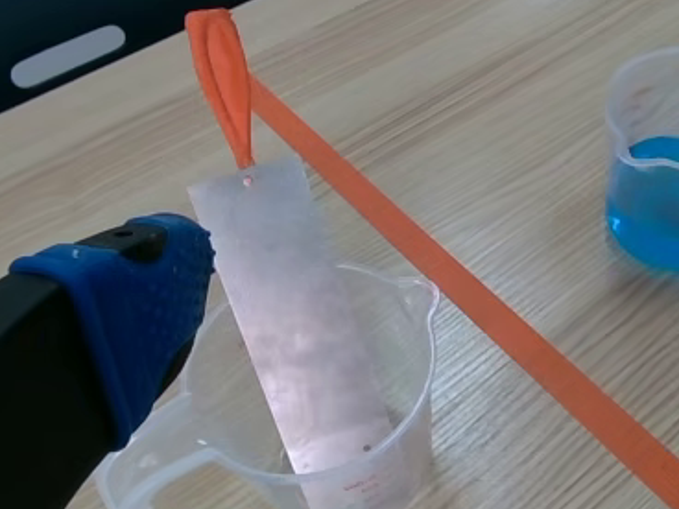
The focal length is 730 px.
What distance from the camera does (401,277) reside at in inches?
15.62

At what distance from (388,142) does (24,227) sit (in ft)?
0.760

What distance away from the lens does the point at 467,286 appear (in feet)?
1.261

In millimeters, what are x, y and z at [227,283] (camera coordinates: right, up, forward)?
(-42, -11, 289)

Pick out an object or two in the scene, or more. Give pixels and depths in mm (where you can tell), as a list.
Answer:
- clear measuring cup [321, 421]
- silvery metal strip [296, 342]: 295 mm

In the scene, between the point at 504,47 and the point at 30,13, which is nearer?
the point at 504,47

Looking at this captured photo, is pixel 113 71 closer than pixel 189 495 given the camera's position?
No

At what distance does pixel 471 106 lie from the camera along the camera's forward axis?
0.483 m

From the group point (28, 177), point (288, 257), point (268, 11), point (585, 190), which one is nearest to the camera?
point (288, 257)

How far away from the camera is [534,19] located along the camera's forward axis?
54.0 cm

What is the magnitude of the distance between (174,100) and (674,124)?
0.342m

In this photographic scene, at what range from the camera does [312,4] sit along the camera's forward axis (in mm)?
600

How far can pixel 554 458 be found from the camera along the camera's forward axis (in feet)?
1.028

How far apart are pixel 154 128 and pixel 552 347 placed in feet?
1.041

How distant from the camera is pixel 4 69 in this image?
699 millimetres

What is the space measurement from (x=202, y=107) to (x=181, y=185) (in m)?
0.079

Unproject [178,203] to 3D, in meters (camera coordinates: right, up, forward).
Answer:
(-0.098, 0.031, 0.466)

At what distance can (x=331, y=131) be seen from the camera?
48.8cm
